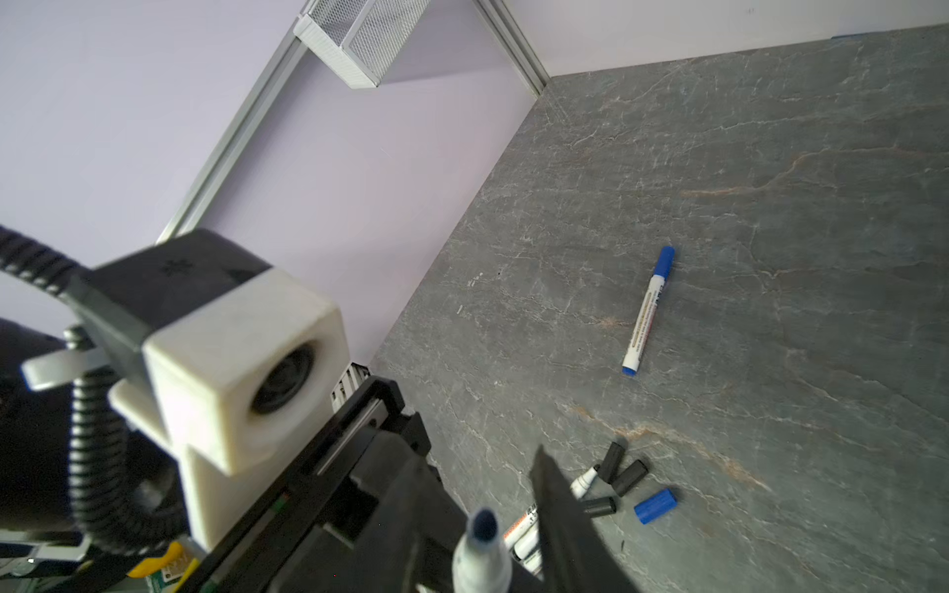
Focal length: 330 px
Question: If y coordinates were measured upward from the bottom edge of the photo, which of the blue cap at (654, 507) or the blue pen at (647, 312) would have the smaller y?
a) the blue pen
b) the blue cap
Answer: b

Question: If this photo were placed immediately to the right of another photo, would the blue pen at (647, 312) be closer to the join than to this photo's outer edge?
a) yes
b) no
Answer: b

